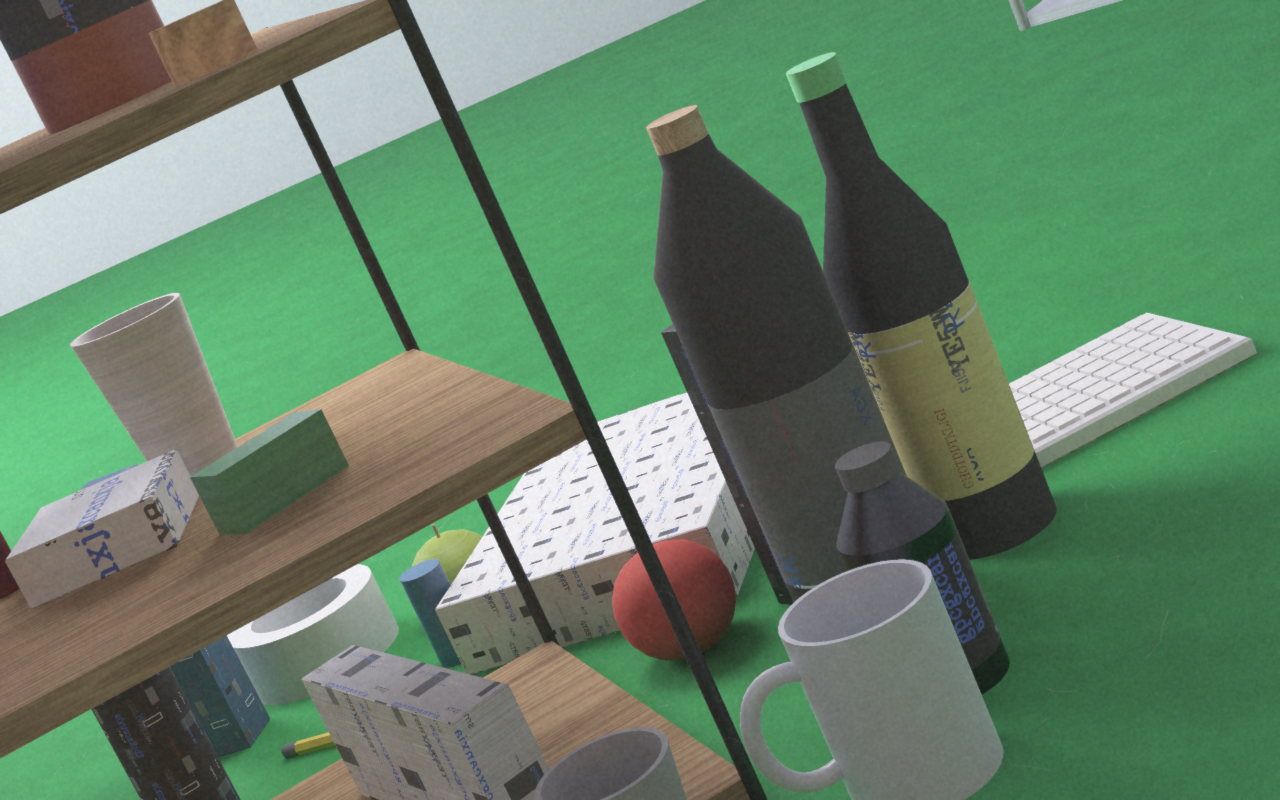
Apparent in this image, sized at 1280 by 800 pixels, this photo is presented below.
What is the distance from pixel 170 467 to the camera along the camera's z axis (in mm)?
1079

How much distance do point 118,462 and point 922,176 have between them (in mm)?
1041

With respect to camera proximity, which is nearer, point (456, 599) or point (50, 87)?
point (50, 87)

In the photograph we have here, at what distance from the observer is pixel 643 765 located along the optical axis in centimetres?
94.5

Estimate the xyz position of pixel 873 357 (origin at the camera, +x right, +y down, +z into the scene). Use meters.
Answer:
(0.134, -0.024, 1.161)

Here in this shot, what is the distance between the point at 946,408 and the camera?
1.16 meters

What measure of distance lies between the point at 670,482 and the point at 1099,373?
0.29m

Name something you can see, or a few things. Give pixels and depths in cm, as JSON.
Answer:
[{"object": "bottle", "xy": [762, 345], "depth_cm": 108.8}]

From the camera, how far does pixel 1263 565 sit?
103.6cm

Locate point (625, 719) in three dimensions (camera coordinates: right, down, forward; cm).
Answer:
(-0.8, 18.0, 114.1)

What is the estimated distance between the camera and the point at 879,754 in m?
0.94

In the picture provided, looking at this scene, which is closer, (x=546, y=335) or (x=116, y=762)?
(x=546, y=335)

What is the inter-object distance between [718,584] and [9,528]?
1417 mm

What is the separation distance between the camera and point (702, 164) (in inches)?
42.85

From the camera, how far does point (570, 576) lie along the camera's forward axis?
1302 millimetres

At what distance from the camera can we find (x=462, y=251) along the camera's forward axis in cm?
285.5

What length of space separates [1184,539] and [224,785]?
1.979 feet

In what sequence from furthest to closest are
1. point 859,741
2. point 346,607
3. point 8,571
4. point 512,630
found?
point 346,607
point 512,630
point 8,571
point 859,741
